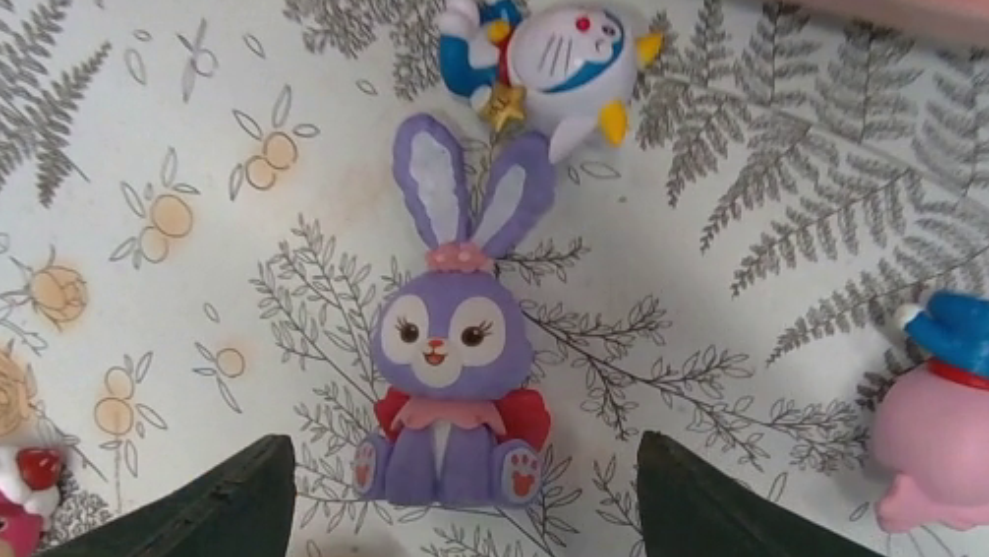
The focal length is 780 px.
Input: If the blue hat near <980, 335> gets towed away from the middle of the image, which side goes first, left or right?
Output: right
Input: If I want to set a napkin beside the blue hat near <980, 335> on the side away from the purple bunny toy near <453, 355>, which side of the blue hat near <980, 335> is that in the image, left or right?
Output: right
